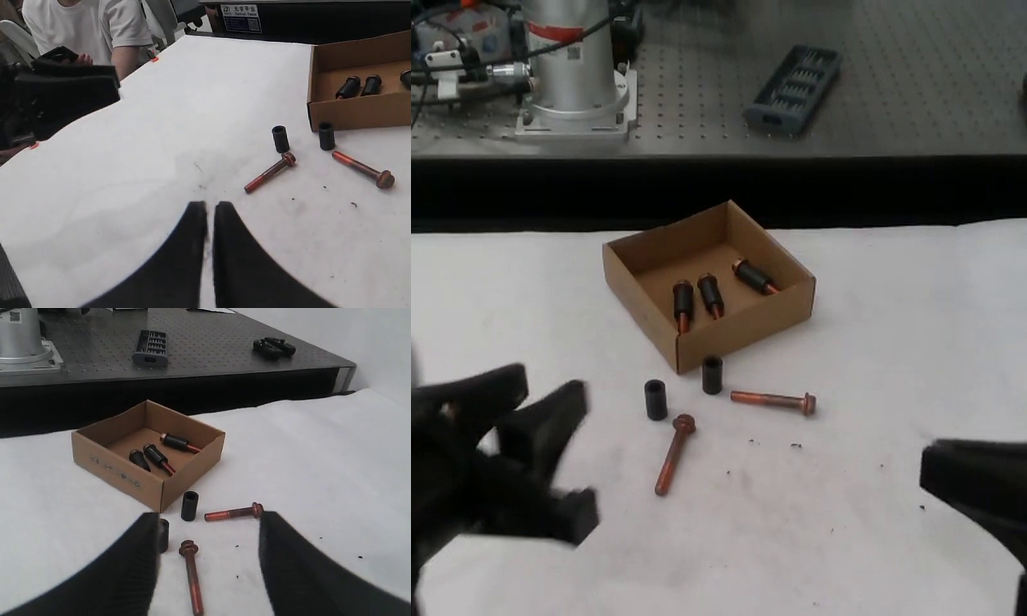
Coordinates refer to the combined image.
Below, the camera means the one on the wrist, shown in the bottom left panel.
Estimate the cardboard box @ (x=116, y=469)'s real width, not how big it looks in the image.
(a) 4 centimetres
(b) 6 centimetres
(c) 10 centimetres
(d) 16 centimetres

(d) 16 centimetres

